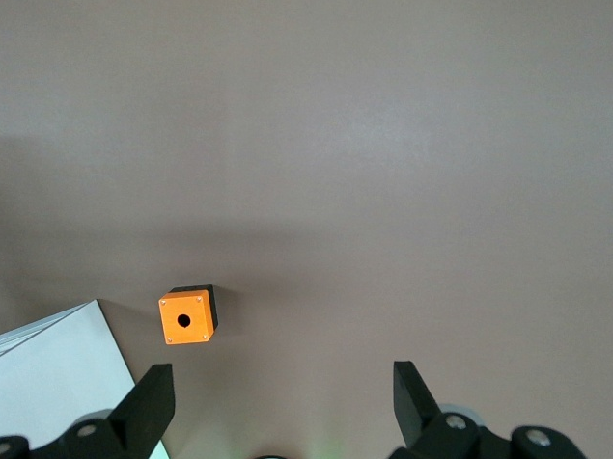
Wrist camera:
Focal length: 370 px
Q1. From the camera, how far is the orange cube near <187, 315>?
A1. around 605 millimetres

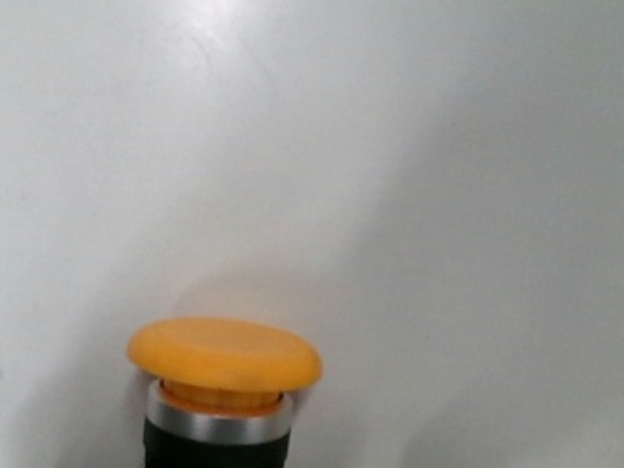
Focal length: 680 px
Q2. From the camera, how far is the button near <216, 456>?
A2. around 122 millimetres

